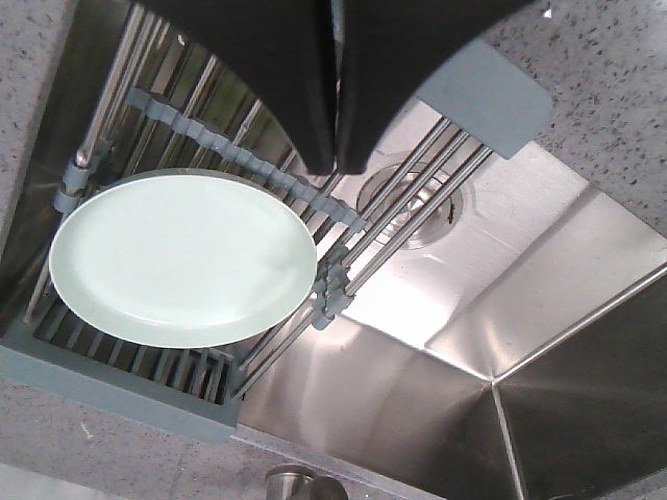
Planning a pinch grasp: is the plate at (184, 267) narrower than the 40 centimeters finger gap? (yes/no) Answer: yes
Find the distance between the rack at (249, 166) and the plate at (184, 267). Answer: roughly 9.8 centimeters
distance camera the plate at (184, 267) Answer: roughly 40.0 centimeters
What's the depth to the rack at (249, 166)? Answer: roughly 36.3 centimeters
